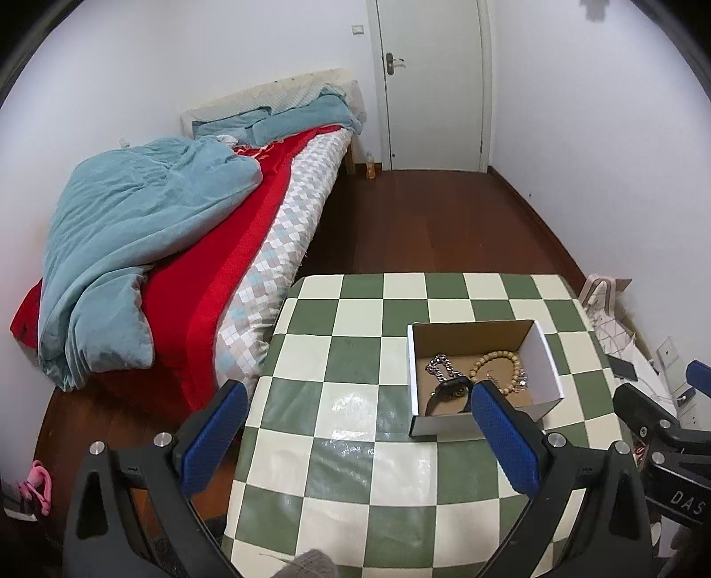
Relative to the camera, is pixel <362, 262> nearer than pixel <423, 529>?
no
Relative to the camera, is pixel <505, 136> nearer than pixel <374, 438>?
no
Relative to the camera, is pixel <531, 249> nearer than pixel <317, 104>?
yes
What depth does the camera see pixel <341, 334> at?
1.4 feet.
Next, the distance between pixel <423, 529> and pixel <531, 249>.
About 4.7 feet.
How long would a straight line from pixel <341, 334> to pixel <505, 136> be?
It's about 6.7 feet.
